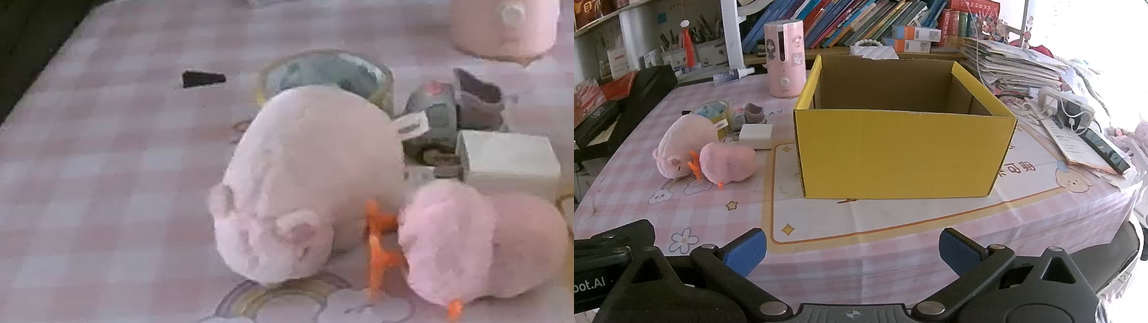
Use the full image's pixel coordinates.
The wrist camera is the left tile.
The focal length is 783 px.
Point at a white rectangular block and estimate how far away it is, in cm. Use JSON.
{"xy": [510, 158], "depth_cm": 41.4}
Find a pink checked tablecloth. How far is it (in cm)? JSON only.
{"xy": [66, 253], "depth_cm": 39.3}
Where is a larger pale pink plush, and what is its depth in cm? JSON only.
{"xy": [301, 189], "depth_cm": 34.0}
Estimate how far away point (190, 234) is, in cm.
40.6
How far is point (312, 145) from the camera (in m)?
0.350
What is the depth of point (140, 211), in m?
0.423
